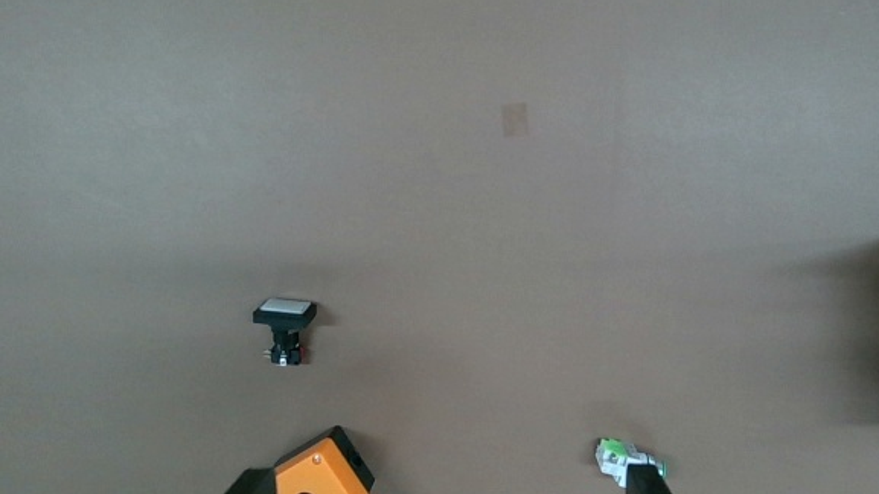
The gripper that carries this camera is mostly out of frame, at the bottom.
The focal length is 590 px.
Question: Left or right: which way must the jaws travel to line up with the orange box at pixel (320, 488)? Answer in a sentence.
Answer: Relative to my fingers, the orange box at pixel (320, 488) is on my left.

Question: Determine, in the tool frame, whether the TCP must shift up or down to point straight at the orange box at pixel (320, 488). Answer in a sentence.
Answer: In the gripper's own frame, the vertical direction toward the orange box at pixel (320, 488) is down.

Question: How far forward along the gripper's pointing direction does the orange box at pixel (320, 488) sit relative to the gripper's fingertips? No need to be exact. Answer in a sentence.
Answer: The approach-axis offset between the TCP and the orange box at pixel (320, 488) is 35 cm.

